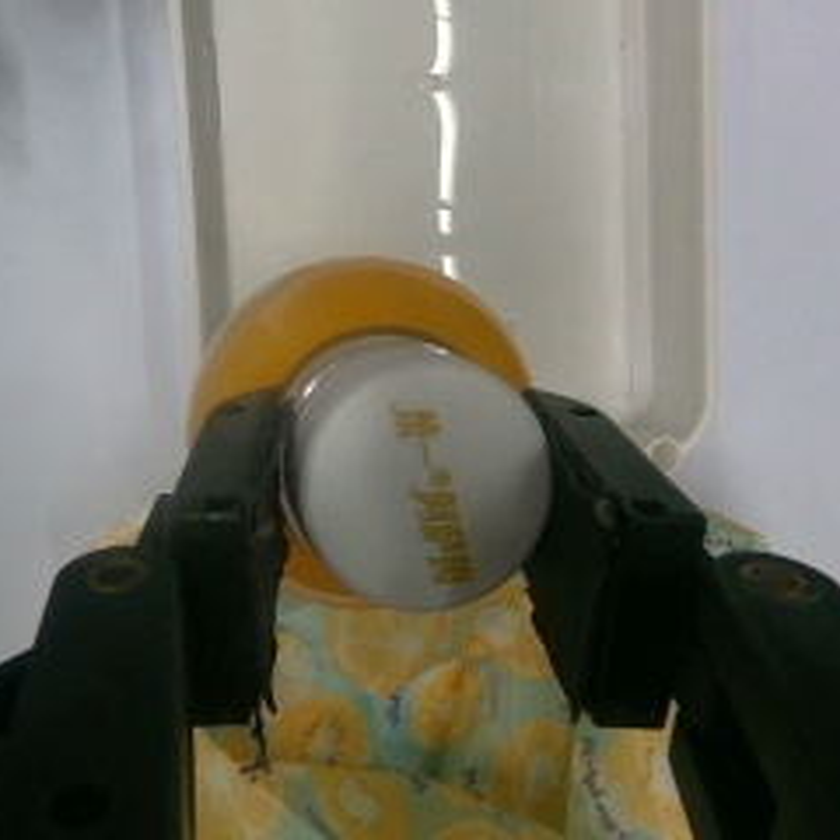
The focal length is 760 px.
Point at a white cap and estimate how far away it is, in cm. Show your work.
Pixel: (421, 470)
Endpoints: (288, 472), (547, 472)
Apparent size = 547 - 288 = 259 px
True size ≈ 3.1 cm
Depth = focal length * true size / apparent size = 760 * 3.1 / 259 = 9.1 cm
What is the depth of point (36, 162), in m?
0.29
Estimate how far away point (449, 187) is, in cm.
31.3
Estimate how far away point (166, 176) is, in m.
0.30
